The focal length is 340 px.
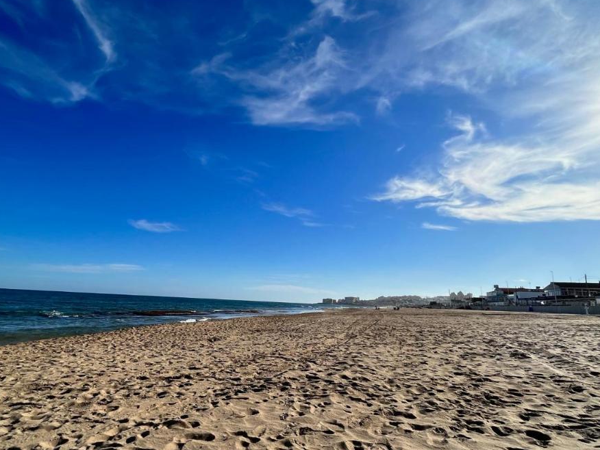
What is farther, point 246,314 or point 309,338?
point 246,314

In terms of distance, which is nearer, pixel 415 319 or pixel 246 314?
pixel 415 319

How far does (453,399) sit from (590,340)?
12058 mm

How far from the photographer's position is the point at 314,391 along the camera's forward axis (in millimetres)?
6995

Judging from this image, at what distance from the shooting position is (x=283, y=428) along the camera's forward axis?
513 cm

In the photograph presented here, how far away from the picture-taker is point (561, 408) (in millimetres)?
5944

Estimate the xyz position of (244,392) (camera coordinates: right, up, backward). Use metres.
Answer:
(-1.16, -3.46, -7.02)

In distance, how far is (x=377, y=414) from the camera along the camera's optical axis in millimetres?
5638

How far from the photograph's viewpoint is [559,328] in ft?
67.7

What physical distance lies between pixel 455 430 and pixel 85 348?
13950 millimetres

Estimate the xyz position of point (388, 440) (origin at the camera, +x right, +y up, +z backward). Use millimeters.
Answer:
(1164, -2915, -4703)

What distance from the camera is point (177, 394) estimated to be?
681cm

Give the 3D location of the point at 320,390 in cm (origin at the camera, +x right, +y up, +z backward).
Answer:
(38, -340, -704)

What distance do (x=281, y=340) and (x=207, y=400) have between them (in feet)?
33.1

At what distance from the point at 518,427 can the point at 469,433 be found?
834mm

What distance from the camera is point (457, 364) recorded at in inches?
379

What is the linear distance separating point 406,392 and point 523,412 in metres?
1.90

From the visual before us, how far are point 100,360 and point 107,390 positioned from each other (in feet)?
14.3

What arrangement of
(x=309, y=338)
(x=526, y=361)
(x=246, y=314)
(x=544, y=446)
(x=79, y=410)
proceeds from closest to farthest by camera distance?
(x=544, y=446), (x=79, y=410), (x=526, y=361), (x=309, y=338), (x=246, y=314)

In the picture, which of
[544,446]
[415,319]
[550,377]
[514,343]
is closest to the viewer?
[544,446]

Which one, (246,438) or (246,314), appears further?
(246,314)

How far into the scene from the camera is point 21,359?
10976 mm

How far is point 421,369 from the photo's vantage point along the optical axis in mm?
8907
